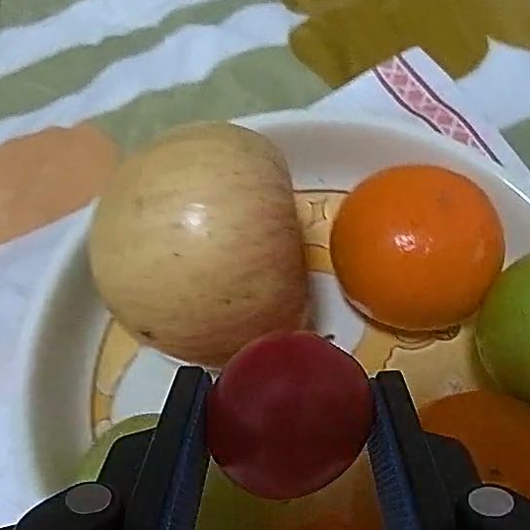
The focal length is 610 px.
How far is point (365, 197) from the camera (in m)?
0.19
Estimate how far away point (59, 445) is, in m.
0.17
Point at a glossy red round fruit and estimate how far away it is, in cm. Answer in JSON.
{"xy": [293, 401], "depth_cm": 10.2}
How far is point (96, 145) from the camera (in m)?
0.41
